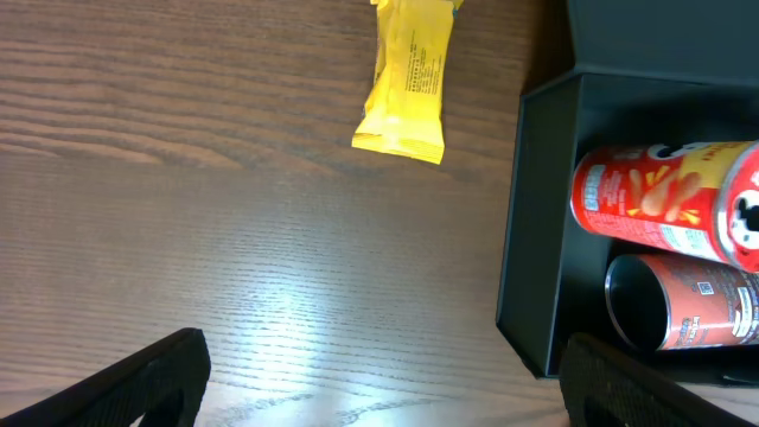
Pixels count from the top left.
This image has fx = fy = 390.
What's the horizontal offset of the long yellow packet from the tool tip in this view (mm)?
Answer:
12 millimeters right
Looking down the gripper's axis, how far ahead of the tips is the long yellow packet (mm)?
Answer:
194 millimeters
